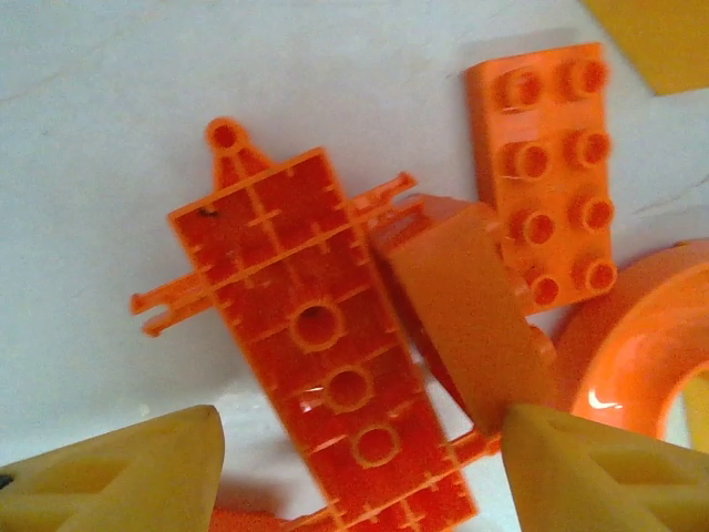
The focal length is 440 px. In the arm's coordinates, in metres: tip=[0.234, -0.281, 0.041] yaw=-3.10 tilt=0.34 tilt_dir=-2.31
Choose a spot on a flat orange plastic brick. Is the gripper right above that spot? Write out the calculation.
Flat orange plastic brick: pixel (321, 334)
Going straight down, the gripper lands at: (359, 422)
Offset right in the image ≈ -0.007 m
Offset up in the image ≈ 0.020 m
Image right, in the arm's axes = (cos(yaw), sin(yaw)) = (cos(-3.10), sin(-3.10)) = (-0.999, -0.042)
Image up, in the arm's axes = (-sin(yaw), cos(yaw)) = (0.042, -0.999)
Move = offset right × image right + offset up × image up = -0.007 × (-0.999, -0.042) + 0.020 × (0.042, -0.999) = (0.008, -0.020) m
Goal = tip + move = (0.234, -0.281) + (0.008, -0.020) = (0.242, -0.301) m
Length of the move = √(0.008² + (-0.020)²) = 0.022 m
Lined up (within 0.02 m)? 0.022 ≥ 0.02, so no
